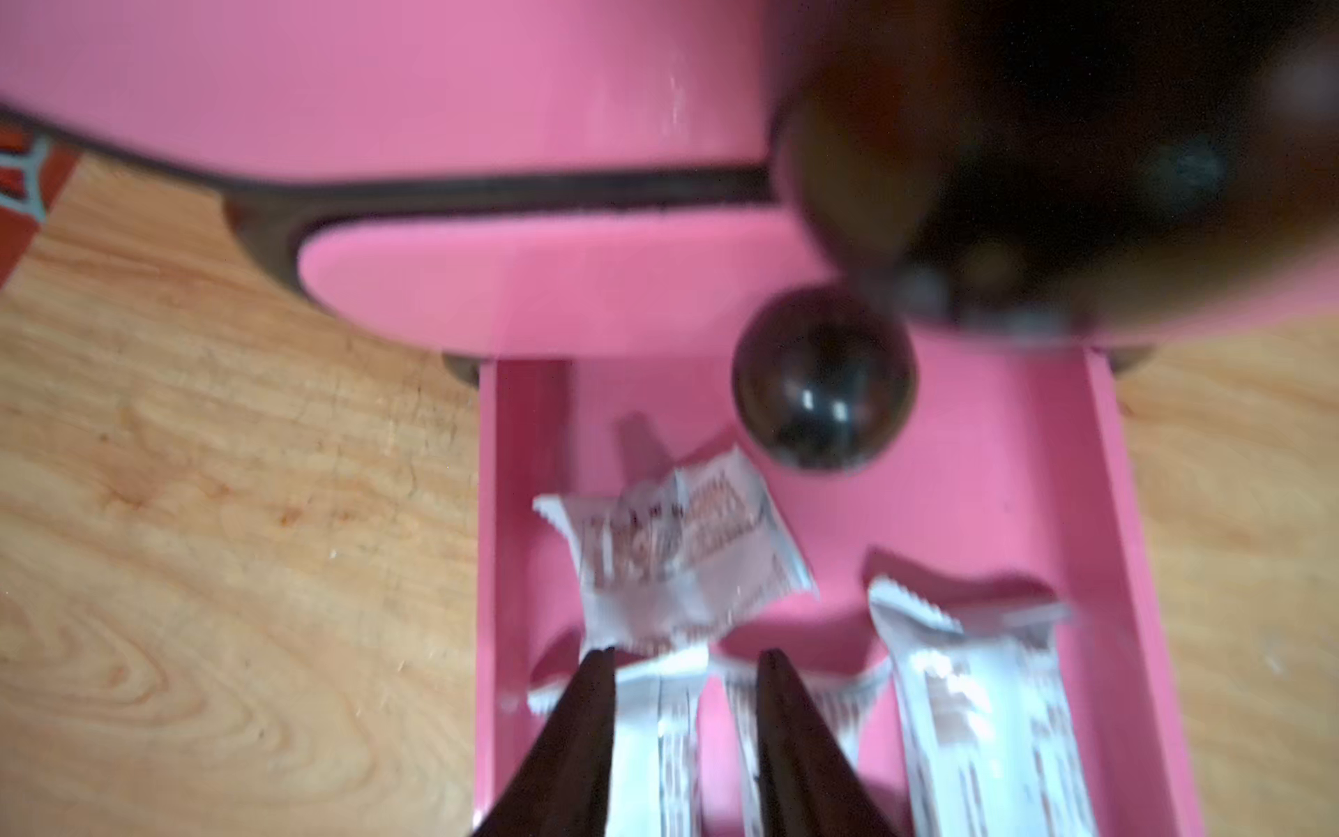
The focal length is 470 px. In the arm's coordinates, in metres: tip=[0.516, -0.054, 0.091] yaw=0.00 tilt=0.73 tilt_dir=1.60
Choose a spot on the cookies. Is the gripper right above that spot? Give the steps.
Cookies: at (689, 564)
Spot straight below the gripper: (681, 629)
Gap right in the image ≈ 0.003 m
Gap up in the image ≈ 0.017 m
Image right, in the arm's axes = (cos(yaw), sin(yaw)) = (cos(0.00), sin(0.00)) = (1.000, 0.000)
Image up, in the arm's axes = (-sin(yaw), cos(yaw)) = (0.000, 1.000)
Move = gap right * image right + gap up * image up = 0.003 * (1.000, 0.000) + 0.017 * (0.000, 1.000) = (0.003, 0.017) m
Target = tip + move = (0.516, -0.054) + (0.003, 0.017) = (0.519, -0.037) m
Length of the move = sqrt(0.003^2 + 0.017^2) = 0.017 m
Lined up (within 0.02 m)? 0.017 < 0.02, so yes
